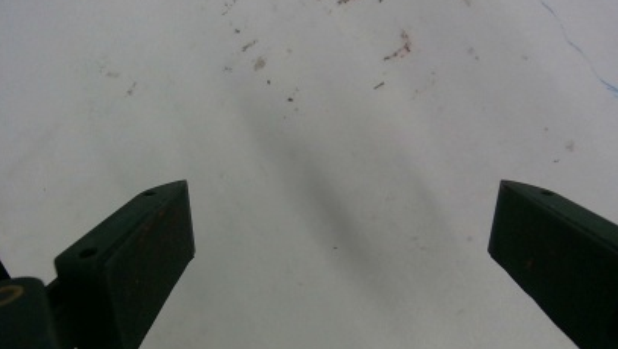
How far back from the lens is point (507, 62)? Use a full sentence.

The distance between the lens and point (507, 62) is 14.2 centimeters.

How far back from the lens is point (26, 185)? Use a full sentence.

The distance between the lens and point (26, 185) is 17.9 centimeters.

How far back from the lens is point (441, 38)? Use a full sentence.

The distance between the lens and point (441, 38) is 14.5 centimeters.

